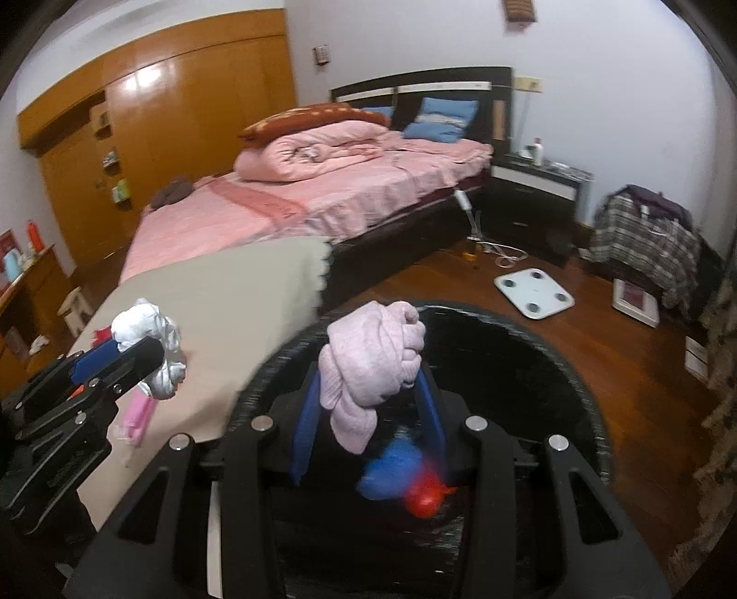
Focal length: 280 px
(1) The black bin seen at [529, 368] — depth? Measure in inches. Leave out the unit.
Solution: 10.1
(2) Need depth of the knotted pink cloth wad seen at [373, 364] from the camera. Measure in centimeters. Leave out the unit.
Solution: 9.9
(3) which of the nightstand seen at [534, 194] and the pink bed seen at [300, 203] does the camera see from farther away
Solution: nightstand
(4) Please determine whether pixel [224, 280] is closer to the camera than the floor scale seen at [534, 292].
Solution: yep
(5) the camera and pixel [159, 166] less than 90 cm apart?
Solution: nope
